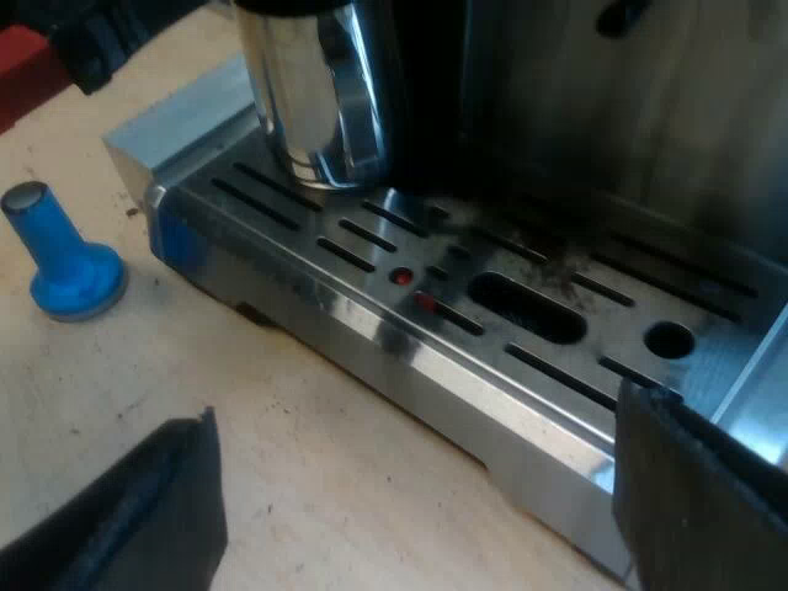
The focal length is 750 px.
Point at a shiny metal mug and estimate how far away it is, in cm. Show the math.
Pixel: (324, 68)
Endpoints: (255, 95), (394, 94)
Size in the image = sqrt((394 - 255)**2 + (95 - 94)**2) = 139 px
Actual size ~ 6.6 cm
Distance = focal length * actual size / size in the image = 750 * 6.6 / 139 = 35.6 cm
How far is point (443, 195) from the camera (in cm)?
37.6
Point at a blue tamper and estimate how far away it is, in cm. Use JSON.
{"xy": [78, 282], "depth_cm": 41.3}
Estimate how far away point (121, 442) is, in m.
0.364
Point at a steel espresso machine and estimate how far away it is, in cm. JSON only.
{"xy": [510, 206], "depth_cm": 36.6}
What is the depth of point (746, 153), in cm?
29.4
